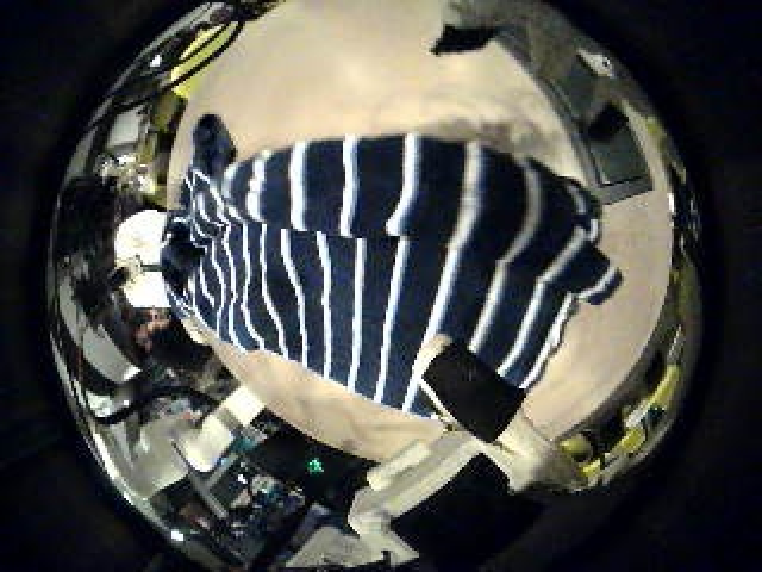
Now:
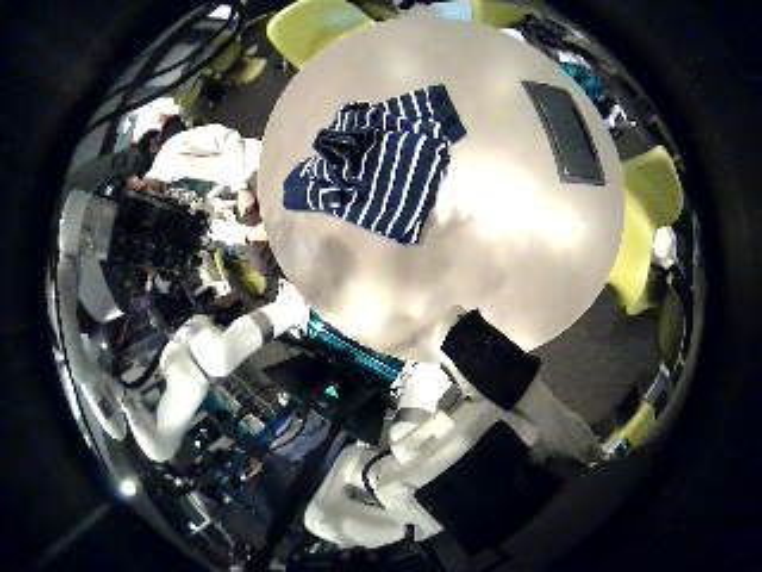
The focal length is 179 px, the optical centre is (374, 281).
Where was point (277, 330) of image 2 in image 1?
[244, 421]
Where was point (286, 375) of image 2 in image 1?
[269, 452]
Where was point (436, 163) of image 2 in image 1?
moved
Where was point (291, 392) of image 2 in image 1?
[274, 476]
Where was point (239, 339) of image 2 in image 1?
[211, 439]
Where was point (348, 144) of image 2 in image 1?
moved
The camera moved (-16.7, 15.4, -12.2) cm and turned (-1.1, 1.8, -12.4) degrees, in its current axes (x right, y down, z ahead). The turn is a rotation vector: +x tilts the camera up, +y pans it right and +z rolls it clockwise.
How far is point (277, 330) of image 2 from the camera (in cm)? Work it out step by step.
Same point in image 1: (244, 421)
Lens distortion: too large to triangulate
Depth by eye ≈ 44.8 cm
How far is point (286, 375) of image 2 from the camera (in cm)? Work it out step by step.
Same point in image 1: (269, 452)
Lens distortion: too large to triangulate
Depth by eye ≈ 45.2 cm
